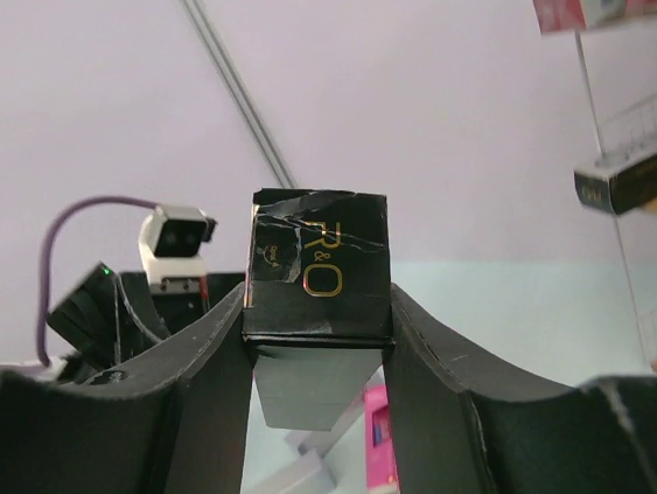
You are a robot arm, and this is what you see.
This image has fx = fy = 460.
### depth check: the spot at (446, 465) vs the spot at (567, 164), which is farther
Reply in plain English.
My answer is the spot at (567, 164).

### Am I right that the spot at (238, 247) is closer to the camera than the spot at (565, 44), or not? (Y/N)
N.

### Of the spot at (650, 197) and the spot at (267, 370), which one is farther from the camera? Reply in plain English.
I think the spot at (650, 197).

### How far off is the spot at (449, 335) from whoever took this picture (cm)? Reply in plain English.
It's roughly 9.7 cm from the lens.

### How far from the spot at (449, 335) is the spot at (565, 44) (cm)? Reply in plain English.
It comes to 62.8 cm.

